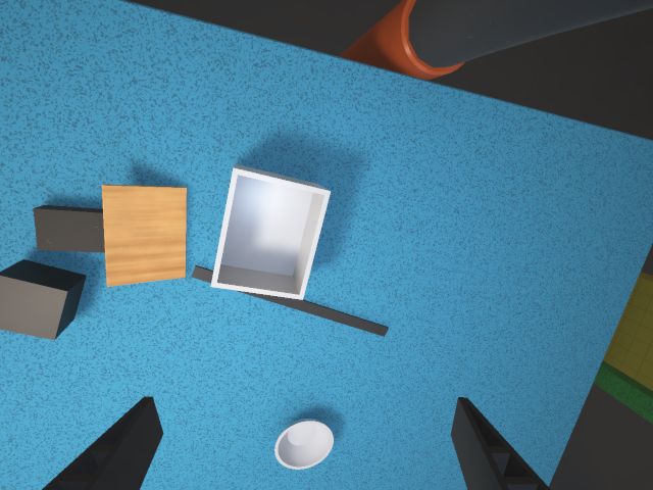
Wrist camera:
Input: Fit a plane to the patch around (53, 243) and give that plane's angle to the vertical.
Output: 90 degrees
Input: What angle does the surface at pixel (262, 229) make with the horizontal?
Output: 0 degrees
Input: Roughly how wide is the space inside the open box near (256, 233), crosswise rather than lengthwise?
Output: 8cm
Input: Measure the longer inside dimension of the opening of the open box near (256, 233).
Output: 11cm
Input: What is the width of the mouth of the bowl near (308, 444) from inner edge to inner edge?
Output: 7cm
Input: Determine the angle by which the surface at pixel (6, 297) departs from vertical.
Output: 90 degrees
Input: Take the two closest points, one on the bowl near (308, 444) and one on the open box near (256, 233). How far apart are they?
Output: 19cm
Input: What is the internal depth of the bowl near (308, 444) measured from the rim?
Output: 2cm
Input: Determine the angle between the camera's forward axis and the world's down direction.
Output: 21 degrees
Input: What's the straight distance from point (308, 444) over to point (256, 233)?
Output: 32cm
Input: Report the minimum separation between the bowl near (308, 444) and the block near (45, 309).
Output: 28cm
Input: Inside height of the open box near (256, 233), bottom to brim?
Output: 5cm
